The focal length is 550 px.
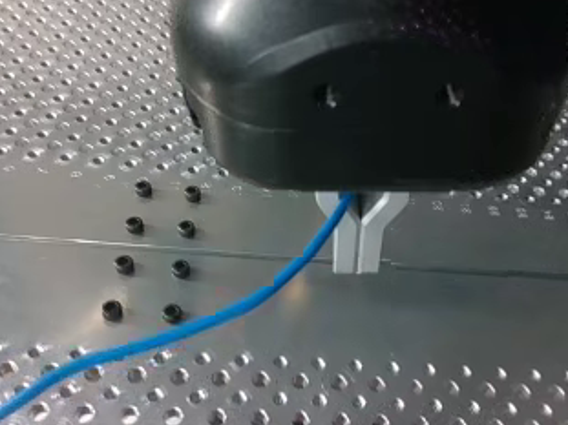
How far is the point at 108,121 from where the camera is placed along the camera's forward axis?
40.2 centimetres

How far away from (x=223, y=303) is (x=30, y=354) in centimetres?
9.7

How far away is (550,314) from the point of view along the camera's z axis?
32.5 cm

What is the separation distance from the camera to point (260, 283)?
31.9 cm

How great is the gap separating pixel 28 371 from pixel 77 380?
0.024 metres

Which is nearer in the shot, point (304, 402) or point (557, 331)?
point (304, 402)

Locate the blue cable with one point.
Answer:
[225, 310]

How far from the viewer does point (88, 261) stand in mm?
318

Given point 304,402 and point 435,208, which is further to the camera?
point 435,208

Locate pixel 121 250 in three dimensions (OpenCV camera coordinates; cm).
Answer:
(-9.3, 2.2, 32.6)

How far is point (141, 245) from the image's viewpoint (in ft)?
1.083

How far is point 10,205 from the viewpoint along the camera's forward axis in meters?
0.340

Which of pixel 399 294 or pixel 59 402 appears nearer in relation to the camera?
pixel 59 402

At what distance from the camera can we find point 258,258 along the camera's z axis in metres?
0.333

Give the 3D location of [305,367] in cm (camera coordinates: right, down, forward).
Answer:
(1.1, 8.1, 28.6)

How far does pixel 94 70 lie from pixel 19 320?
222 mm

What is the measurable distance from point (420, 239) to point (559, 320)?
0.095 meters

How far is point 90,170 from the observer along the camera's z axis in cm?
36.6
